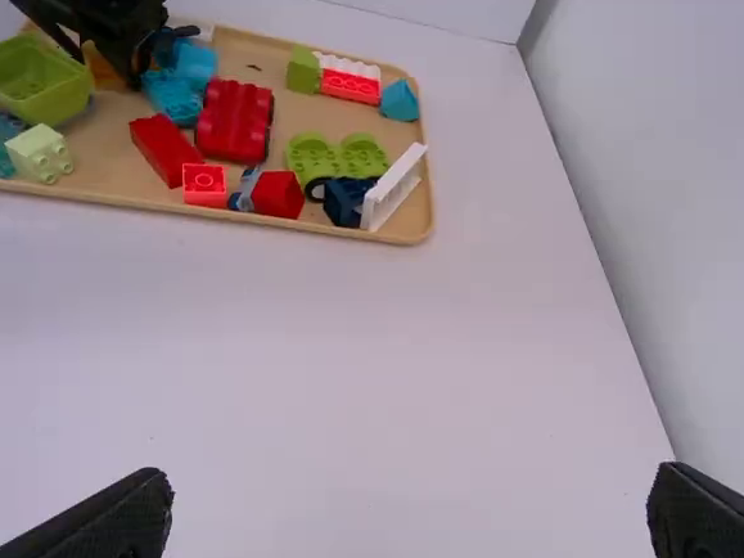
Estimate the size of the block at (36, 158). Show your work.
Actual size ≈ 3.8 cm
Edge pixels: (15, 169), (64, 144)
Apparent size = √((64 - 15)² + (169 - 144)²) = 55 px
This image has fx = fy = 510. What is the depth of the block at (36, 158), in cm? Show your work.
Depth = focal length × actual size / apparent size = 510 × 3.8 / 55 = 35.2 cm
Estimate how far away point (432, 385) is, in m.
0.383
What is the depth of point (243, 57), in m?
0.532
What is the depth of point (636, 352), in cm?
49.1
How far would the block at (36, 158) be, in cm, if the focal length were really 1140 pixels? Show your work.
Depth = focal length × actual size / apparent size = 1140 × 3.8 / 55 = 78.8 cm
